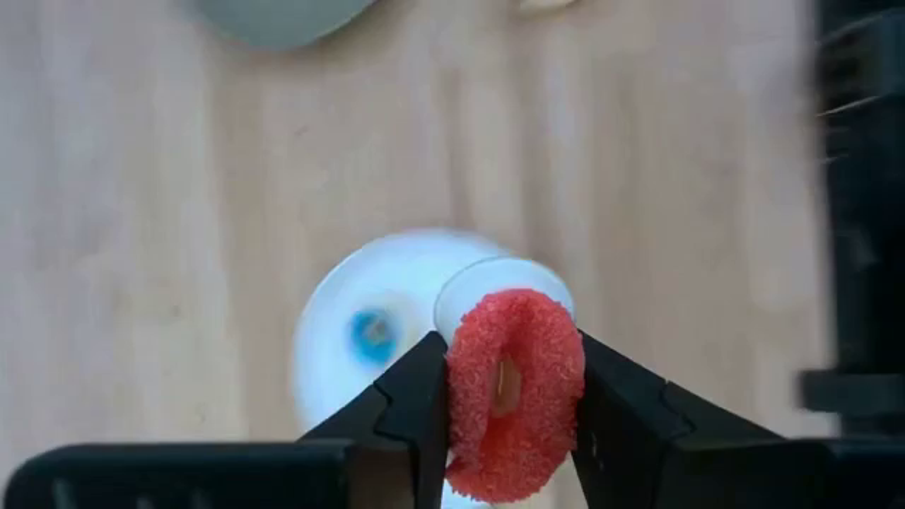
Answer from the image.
Q1. Imagine showing someone this image flipped left-to-right; which object would they see farther left, the tiny red donut located at (511,447) or the tiny blue donut located at (375,325)?
A1. The tiny red donut.

Q2. Looking at a see-through print of this image from the printed side, is the tiny red donut located at (511,447) to the right or left of the tiny blue donut located at (375,325)?
A2. Right.

